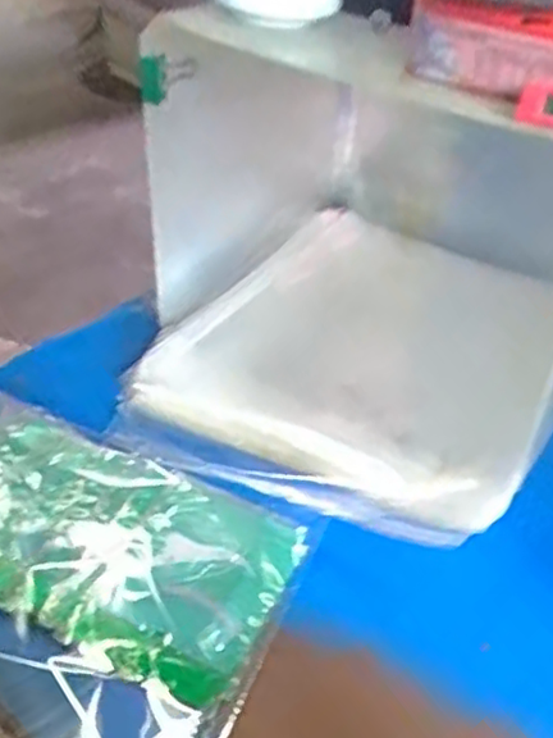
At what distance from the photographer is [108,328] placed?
2.514 feet

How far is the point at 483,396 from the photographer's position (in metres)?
0.85

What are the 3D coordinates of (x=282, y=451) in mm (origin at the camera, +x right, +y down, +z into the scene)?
(5, 66, 613)

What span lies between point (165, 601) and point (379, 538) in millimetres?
156

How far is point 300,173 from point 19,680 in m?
0.55

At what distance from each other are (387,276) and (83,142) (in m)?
1.78

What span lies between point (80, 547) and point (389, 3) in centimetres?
44.7

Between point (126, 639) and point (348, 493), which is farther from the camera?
point (348, 493)

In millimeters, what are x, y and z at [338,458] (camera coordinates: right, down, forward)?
(50, 72, 618)

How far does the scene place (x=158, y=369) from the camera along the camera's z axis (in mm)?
664

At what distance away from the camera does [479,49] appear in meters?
0.47

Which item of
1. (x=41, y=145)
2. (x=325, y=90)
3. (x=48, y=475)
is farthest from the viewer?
(x=41, y=145)

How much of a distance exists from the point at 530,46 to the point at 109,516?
40.4cm

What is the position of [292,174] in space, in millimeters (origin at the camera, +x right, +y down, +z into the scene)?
(18, -198, 817)

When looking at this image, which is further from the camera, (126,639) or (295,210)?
(295,210)

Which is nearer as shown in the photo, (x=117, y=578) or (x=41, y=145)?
(x=117, y=578)

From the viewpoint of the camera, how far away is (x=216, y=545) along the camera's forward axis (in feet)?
1.76

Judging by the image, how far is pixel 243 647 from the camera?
19.29 inches

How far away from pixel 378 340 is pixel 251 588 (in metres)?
0.39

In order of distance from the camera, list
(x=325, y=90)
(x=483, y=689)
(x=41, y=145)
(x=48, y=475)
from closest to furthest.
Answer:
1. (x=483, y=689)
2. (x=48, y=475)
3. (x=325, y=90)
4. (x=41, y=145)

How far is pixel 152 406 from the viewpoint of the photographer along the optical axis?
2.112 ft

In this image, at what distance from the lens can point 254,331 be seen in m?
0.74

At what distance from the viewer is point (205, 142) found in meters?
0.71
